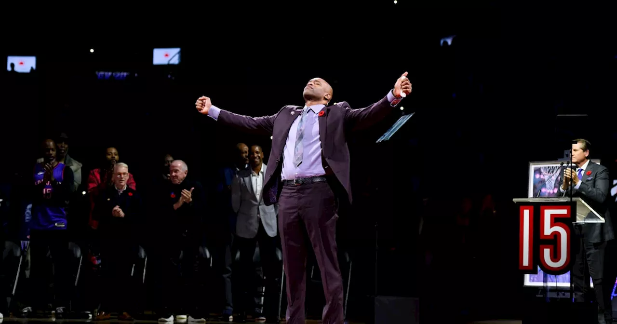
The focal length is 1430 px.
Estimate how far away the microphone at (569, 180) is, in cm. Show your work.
Edge pixels: (571, 162), (565, 196)
True size across the line of sight ≈ 28.7 cm
Apparent size = sqrt((571 - 565)^2 + (196 - 162)^2) = 35 px
Depth = focal length * true size / apparent size = 1430 * 28.7 / 35 = 1172.6 cm
